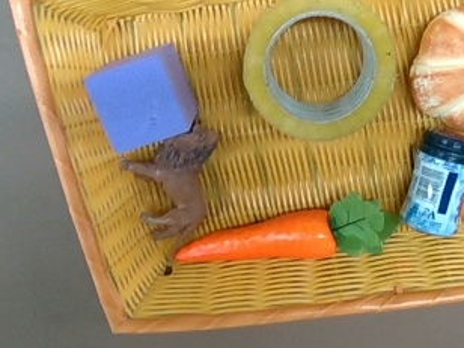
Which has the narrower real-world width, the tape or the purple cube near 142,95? the purple cube
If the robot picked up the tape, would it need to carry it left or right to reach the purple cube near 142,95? left
